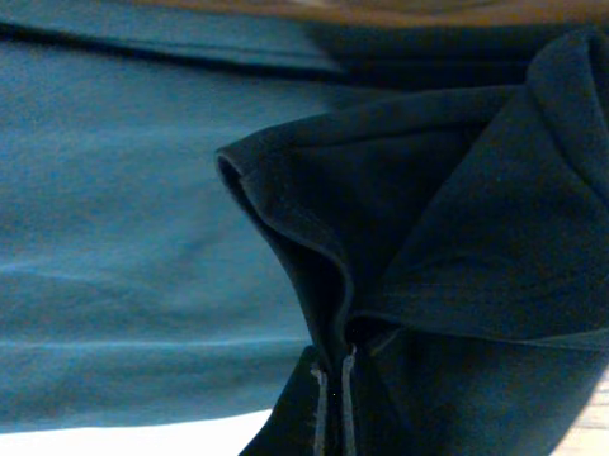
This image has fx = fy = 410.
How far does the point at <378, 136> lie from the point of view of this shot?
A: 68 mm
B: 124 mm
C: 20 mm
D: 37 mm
B
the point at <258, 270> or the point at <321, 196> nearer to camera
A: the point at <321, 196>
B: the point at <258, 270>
A
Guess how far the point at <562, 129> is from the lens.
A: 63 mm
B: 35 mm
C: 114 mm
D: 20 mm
C
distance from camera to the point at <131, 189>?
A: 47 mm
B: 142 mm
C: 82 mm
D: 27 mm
B
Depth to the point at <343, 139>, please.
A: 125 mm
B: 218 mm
A
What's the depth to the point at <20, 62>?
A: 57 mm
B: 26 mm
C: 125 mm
C
